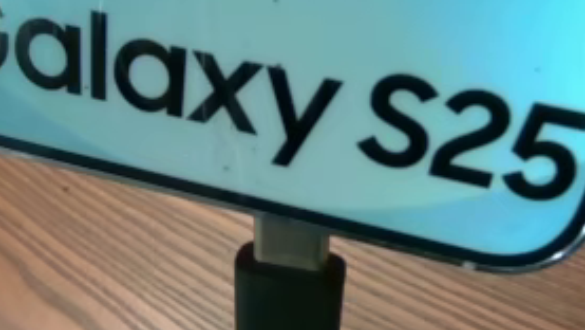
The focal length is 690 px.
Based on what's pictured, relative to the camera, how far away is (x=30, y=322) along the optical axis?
452mm

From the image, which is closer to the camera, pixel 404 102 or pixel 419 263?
pixel 404 102

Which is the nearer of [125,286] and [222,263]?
[222,263]

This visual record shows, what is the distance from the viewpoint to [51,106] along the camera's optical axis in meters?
0.067

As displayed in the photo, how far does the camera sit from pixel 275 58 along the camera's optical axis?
0.198 ft

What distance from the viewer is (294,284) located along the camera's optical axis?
0.080 meters

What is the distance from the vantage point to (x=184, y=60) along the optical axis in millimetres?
62

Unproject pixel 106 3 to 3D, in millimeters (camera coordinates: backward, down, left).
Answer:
(-62, -15, 17)

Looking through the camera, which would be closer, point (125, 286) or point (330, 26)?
point (330, 26)

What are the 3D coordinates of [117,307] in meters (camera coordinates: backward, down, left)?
(-0.416, 0.088, 0.108)

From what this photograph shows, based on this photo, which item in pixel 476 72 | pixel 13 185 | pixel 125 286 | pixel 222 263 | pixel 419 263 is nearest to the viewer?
pixel 476 72

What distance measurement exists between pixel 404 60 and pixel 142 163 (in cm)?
2.7

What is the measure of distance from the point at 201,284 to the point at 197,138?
331mm

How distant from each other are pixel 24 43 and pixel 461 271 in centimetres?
27.6

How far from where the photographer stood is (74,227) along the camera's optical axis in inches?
17.39

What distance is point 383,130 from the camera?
0.061m

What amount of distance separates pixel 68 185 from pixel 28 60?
404 millimetres

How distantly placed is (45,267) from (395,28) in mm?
437

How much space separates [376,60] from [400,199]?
0.013 meters

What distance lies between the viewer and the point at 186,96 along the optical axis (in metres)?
0.064

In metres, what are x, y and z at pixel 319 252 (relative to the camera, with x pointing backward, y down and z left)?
(-0.079, 0.010, -0.003)

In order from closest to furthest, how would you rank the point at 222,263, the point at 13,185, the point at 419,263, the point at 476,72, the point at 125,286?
the point at 476,72, the point at 419,263, the point at 222,263, the point at 125,286, the point at 13,185

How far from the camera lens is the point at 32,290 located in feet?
1.490
